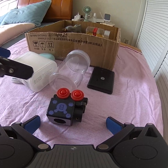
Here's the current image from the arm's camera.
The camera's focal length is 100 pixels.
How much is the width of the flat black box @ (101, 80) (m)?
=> 0.050
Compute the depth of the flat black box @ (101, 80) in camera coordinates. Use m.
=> 0.200
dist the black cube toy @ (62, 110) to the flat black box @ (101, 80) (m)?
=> 0.109
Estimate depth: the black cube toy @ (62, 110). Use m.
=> 0.132
